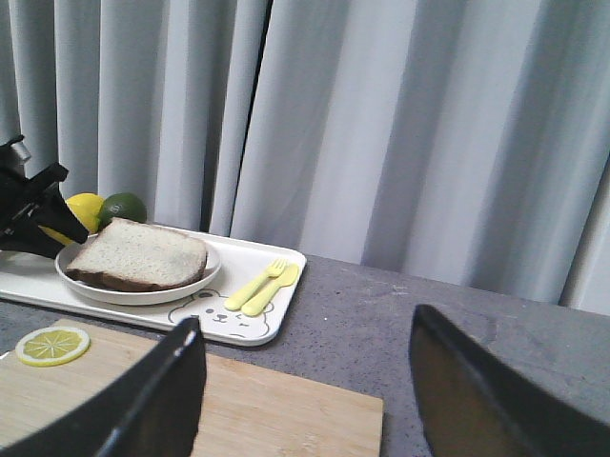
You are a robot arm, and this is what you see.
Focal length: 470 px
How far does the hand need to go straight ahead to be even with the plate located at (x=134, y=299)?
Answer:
approx. 14.1 in
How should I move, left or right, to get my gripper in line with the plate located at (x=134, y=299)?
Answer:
left
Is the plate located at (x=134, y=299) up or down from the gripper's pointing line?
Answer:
down
